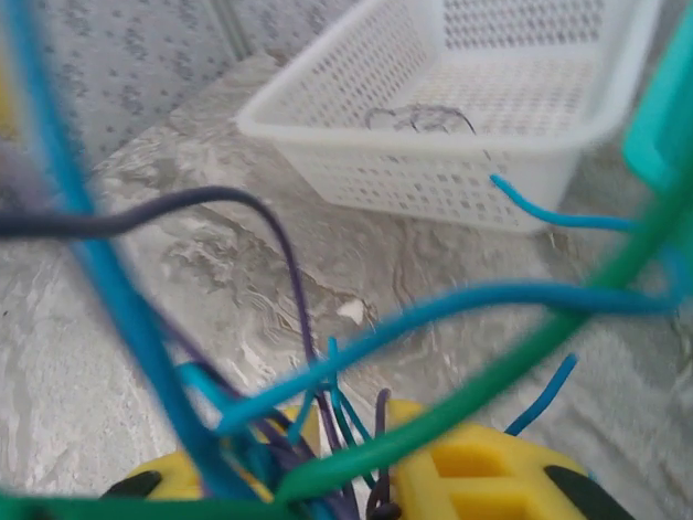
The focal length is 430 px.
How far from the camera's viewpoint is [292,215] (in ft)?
1.335

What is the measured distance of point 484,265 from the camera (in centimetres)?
30.1

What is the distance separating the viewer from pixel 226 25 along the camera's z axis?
79.3 cm

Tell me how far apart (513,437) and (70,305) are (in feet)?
1.476

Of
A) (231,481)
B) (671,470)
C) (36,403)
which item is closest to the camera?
(231,481)

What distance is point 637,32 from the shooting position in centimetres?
25.0

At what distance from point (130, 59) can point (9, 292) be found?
1.409 ft

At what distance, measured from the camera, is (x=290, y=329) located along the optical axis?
0.312m

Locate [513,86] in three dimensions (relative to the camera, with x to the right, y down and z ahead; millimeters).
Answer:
(171, -178, 439)

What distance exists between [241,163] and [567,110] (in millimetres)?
346

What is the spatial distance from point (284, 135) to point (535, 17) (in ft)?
1.116

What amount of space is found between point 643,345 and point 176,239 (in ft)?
1.310

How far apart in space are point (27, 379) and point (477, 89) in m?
0.503

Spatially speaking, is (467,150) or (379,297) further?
(379,297)

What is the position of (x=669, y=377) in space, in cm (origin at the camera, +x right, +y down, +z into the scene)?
(16.6, 6.0, 21.9)

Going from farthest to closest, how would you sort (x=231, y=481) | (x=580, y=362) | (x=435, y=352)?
(x=435, y=352) → (x=580, y=362) → (x=231, y=481)

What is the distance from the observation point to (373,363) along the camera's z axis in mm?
273

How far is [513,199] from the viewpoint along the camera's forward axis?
10.53 inches

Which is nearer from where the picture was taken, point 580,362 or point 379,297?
point 580,362

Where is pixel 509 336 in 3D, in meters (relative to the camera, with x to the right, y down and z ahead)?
(0.099, 0.046, 0.260)

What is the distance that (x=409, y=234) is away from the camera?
34.4 centimetres

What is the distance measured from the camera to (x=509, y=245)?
0.307 meters

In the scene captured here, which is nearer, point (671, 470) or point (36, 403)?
point (671, 470)
